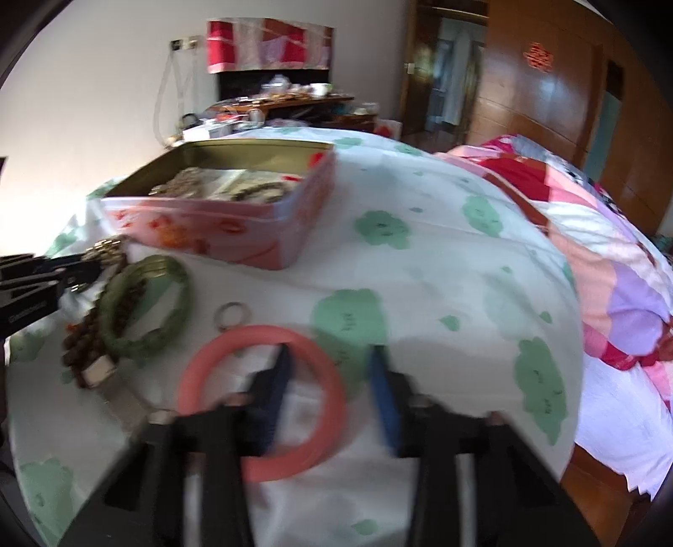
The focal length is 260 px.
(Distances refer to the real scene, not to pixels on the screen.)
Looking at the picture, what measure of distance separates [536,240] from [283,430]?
28.1 centimetres

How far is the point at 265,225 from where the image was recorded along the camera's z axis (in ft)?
0.47

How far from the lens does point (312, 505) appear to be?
72mm

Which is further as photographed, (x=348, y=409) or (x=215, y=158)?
(x=215, y=158)

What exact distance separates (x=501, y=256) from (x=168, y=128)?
1.63m

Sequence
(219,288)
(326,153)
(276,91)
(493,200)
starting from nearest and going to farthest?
1. (219,288)
2. (326,153)
3. (493,200)
4. (276,91)

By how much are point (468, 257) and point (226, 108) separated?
1.51 metres

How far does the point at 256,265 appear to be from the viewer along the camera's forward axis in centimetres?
16.9

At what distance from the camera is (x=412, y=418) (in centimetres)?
7.1

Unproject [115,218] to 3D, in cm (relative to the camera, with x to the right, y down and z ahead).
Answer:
(-19.7, -6.3, 17.2)

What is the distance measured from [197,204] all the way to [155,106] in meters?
1.48

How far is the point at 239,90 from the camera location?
1132 mm

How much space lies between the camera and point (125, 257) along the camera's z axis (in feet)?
0.44

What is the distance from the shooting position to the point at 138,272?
5.21 inches

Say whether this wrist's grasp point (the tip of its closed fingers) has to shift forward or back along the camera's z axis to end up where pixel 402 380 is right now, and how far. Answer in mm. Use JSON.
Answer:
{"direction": "back", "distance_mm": 38}

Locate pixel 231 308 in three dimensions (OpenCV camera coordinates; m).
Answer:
(-0.057, 0.013, 0.146)

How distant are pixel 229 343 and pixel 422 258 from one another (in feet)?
0.46

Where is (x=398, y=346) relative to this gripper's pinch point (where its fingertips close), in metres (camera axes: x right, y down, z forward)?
(0.036, -0.005, 0.001)

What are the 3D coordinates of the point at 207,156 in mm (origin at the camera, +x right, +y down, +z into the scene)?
(-154, -167, 274)

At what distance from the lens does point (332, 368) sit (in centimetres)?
11.9

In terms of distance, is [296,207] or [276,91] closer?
[296,207]

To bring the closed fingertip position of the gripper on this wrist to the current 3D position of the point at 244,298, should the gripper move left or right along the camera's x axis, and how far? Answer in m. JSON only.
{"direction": "left", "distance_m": 0.052}

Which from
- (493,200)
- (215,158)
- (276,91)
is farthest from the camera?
(276,91)

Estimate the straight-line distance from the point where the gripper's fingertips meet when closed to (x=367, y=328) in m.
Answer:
0.03

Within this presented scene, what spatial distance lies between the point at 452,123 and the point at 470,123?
1960 mm

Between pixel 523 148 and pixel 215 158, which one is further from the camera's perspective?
pixel 523 148

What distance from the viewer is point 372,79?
74.79 inches
